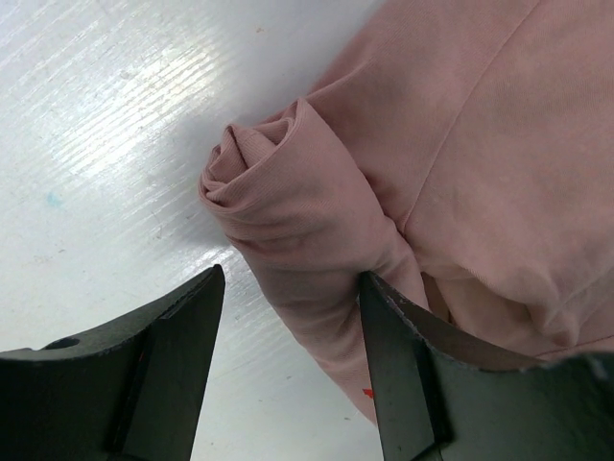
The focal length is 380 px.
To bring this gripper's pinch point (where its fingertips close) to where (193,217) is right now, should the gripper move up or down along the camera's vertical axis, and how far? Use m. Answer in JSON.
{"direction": "up", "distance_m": 0.024}

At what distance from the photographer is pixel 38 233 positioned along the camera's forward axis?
0.154 m

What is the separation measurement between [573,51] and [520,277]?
0.092 m

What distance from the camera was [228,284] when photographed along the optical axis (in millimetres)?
176

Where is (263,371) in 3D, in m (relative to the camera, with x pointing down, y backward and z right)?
(0.074, -0.202, -0.023)

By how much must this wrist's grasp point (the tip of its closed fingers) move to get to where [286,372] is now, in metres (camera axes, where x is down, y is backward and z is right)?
(0.058, -0.055, -0.005)

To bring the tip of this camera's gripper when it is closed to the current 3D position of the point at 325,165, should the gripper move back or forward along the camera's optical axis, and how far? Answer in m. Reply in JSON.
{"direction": "back", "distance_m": 0.018}

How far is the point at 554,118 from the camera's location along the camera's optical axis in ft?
0.503

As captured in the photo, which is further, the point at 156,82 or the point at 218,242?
the point at 218,242

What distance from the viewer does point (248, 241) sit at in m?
0.136

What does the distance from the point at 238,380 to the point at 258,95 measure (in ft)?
0.479

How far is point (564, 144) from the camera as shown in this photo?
0.157 meters

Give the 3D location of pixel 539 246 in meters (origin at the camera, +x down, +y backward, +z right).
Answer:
(0.006, -0.166, 0.105)

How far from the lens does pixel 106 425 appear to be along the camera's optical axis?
6.7cm

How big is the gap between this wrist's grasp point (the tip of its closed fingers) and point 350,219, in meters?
0.034

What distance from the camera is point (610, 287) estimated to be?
199 millimetres

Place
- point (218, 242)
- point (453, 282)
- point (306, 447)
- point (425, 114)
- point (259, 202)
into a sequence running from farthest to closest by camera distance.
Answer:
point (306, 447) → point (453, 282) → point (218, 242) → point (425, 114) → point (259, 202)

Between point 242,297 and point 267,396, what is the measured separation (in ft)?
0.224

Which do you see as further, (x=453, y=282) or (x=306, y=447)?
(x=306, y=447)

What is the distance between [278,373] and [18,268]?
0.433 feet

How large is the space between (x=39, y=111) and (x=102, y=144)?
23 millimetres

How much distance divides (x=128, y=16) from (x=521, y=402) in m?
0.152

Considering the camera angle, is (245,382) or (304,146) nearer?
(304,146)

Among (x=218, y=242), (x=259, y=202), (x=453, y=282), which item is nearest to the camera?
(x=259, y=202)

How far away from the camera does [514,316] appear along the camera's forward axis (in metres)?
0.197

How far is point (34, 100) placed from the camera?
0.133 meters

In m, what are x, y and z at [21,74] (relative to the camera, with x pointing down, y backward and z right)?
(-0.055, -0.130, -0.099)
